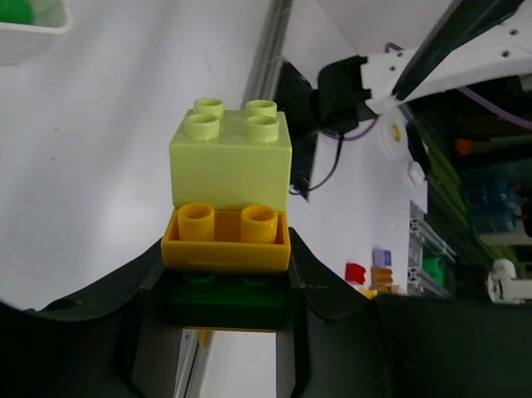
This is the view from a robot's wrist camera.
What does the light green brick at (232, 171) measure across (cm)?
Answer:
3
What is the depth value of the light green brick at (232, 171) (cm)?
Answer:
10
